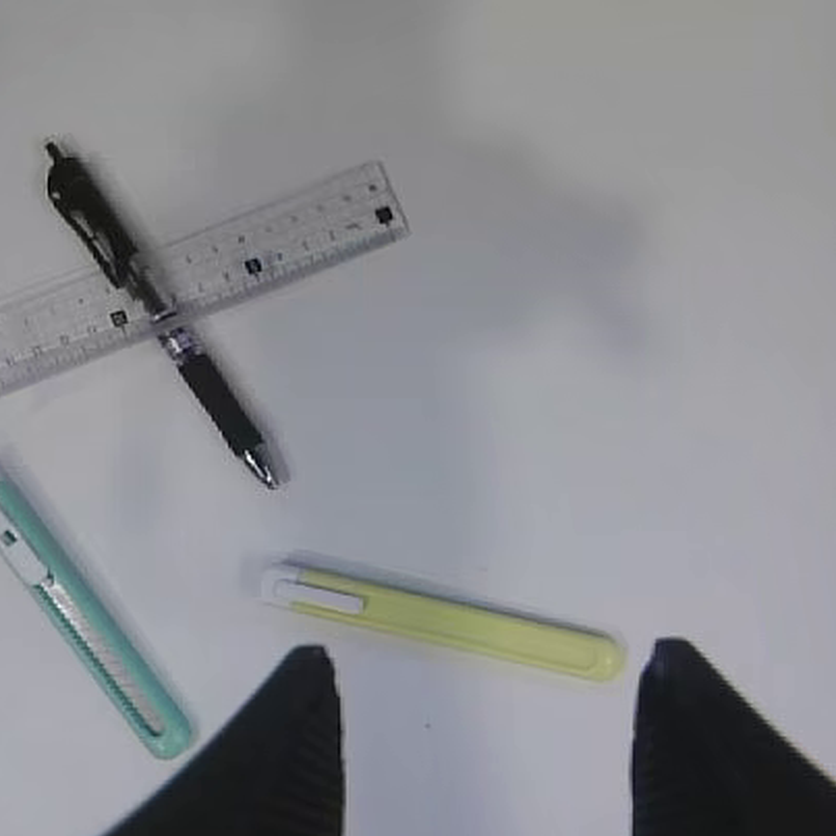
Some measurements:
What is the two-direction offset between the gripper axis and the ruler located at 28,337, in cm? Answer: 15.4 centimeters to the left, 3.6 centimeters down.
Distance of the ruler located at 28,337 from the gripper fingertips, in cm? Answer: About 29.4 centimeters.
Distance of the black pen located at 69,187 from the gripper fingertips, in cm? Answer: About 30.8 centimeters.
